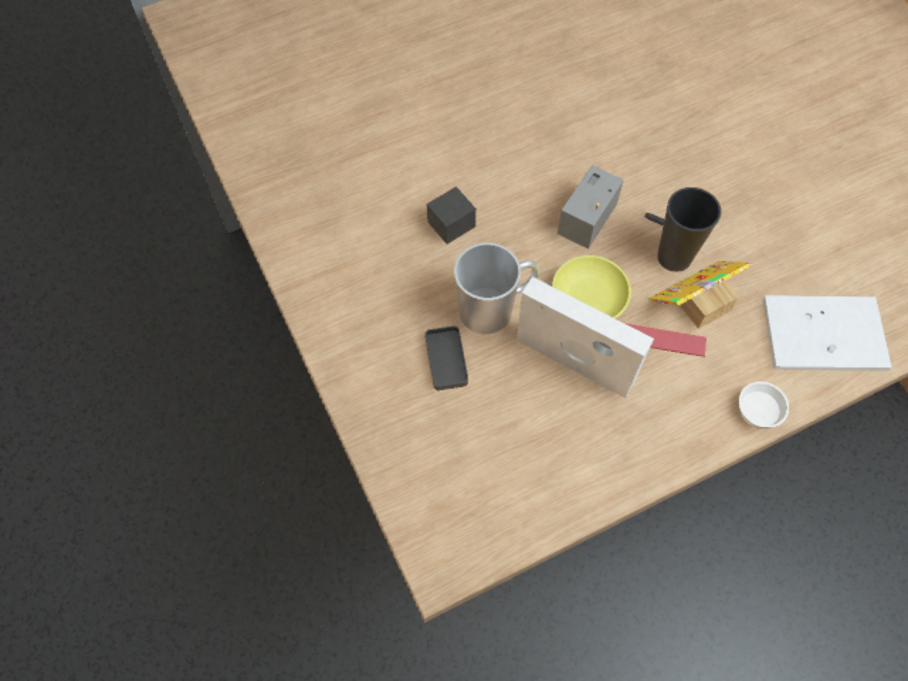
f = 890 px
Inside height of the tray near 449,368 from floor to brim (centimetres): 1 cm
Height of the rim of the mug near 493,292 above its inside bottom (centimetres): 10 cm
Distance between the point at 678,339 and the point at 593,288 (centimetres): 13 cm
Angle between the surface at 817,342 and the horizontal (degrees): 0°
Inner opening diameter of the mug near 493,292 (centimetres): 8 cm
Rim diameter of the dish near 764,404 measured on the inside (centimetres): 6 cm
